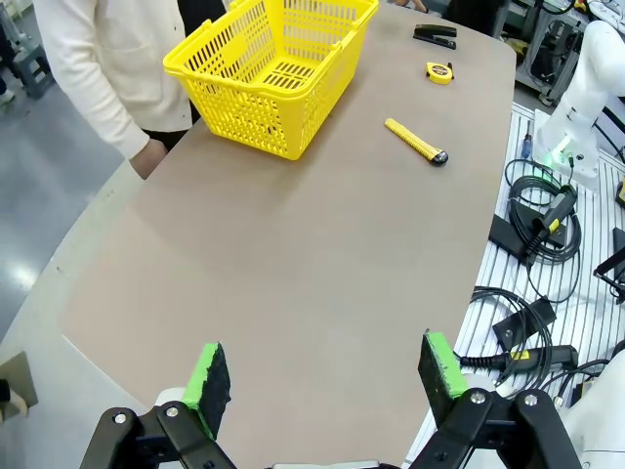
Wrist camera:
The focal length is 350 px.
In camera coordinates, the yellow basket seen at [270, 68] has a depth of 73.4 centimeters.
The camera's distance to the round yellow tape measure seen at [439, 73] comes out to 71.0 centimeters.
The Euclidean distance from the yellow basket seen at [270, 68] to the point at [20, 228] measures 192.1 centimeters.
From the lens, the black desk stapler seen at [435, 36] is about 79.3 centimeters away.
